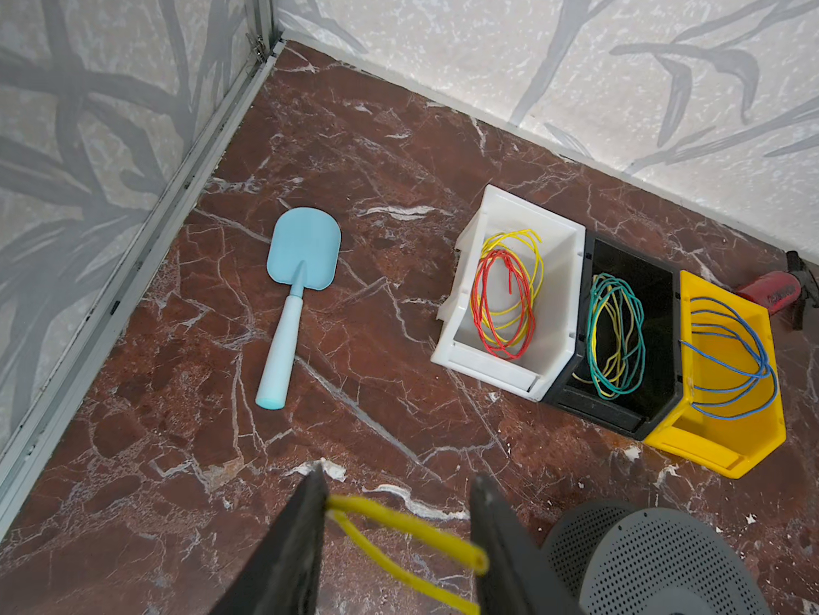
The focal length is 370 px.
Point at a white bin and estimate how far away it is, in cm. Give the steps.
Position in the image: (525, 376)
Edges: (482, 381), (548, 211)
Apparent size = √((548 - 482)² + (381 - 211)²) = 182 px
True size ≈ 18.6 cm
Depth = focal length × true size / apparent size = 370 × 18.6 / 182 = 37.8 cm
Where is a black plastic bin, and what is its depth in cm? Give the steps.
Position in the image: (631, 415)
Edges: (604, 427), (649, 258)
Apparent size = √((649 - 604)² + (427 - 258)²) = 175 px
True size ≈ 18.3 cm
Depth = focal length × true size / apparent size = 370 × 18.3 / 175 = 38.7 cm
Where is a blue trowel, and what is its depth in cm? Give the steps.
Position in the image: (306, 237)
Edges: (273, 409), (312, 208)
Apparent size = √((312 - 273)² + (409 - 208)²) = 205 px
True size ≈ 19.9 cm
Depth = focal length × true size / apparent size = 370 × 19.9 / 205 = 35.9 cm
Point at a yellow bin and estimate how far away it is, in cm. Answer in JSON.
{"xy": [726, 446], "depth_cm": 41.5}
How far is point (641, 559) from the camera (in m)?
0.312
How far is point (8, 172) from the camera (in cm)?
26.7
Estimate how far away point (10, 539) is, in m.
0.281
